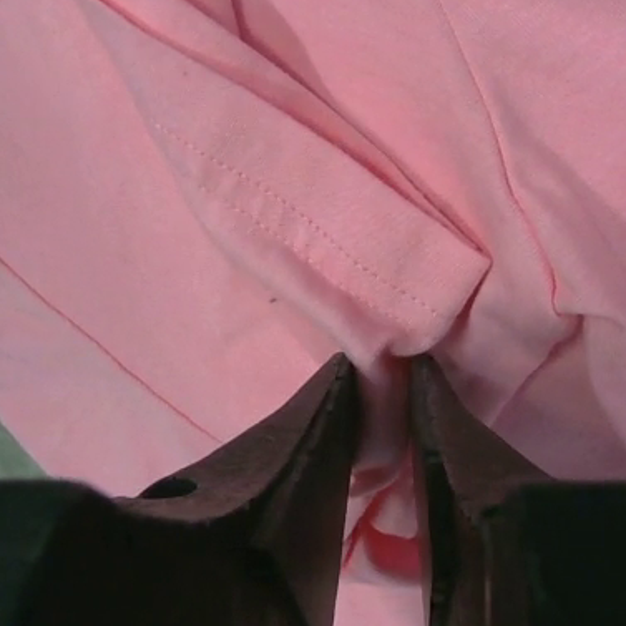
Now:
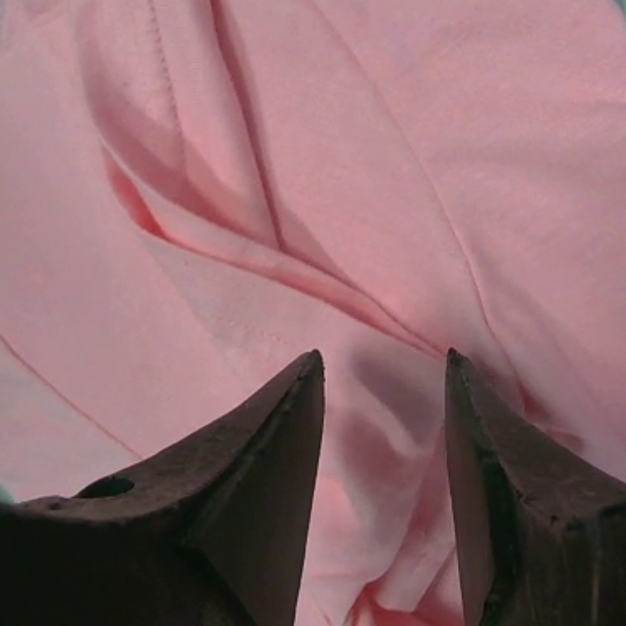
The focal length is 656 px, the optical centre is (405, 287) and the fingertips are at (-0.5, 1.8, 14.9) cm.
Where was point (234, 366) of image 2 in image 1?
[217, 232]
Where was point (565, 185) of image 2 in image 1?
[615, 11]
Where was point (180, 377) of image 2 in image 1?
[158, 267]
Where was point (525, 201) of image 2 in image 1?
[564, 35]
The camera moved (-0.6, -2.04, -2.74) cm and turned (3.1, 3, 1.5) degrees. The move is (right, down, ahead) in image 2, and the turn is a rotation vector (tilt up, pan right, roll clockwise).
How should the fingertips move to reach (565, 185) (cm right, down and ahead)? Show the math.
Same point in image 1: (615, 11)
Lens distortion: small
Without the rotation = (615, 11) rotated by (-3.1, -3, -1.5) degrees = (567, 51)
Shift in y = 51 − 185 = -134 px
Pixels from centre = 51 − 287 = -236 px
Depth = (focal length × move down − pixels from centre × move ahead) / shift = (656 × (-2.04) − (-236) × (-2.74)) / (-134) = (-1338.24 − 646.64) / (-134) = -1984.88 / (-134) = 14.8 cm
Right of the camera = (x − centre x) × depth / focal length = (565 − 405) × 14.8 / 656 = 3.6 cm
Down from the camera = (y − centre y) × depth / focal length = (185 − 287) × 14.8 / 656 = -2.3 cm
Offset = (right, down, depth) − fingertips = (3.6, -2.3, 14.8) − (-0.5, 1.8, 14.9) = (4.1, -4.1, -0.1) cm
Would closing now pinch that exact spot? no
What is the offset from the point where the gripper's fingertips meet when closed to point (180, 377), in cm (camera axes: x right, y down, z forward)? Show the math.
Same point in image 1: (158, 267)
Lens distortion: small
Without the rotation = (158, 267) rotated by (-3.1, -3, -1.5) degrees = (118, 310)
Shift in y = 310 − 377 = -67 px
Pixels from centre = 310 − 287 = 23 px
Depth = (focal length × move down − pixels from centre × move ahead) / shift = (656 × (-2.04) − 23 × (-2.74)) / (-67) = (-1338.24 − (-63.02)) / (-67) = -1275.22 / (-67) = 19.0 cm
Right of the camera = (x − centre x) × depth / focal length = (180 − 405) × 19.0 / 656 = -6.5 cm
Down from the camera = (y − centre y) × depth / focal length = (377 − 287) × 19.0 / 656 = 2.6 cm
Offset = (right, down, depth) − fingertips = (-6.5, 2.6, 19.0) − (-0.5, 1.8, 14.9) = (-6.0, 0.8, 4.1) cm
Would closing now pinch that exact spot? no
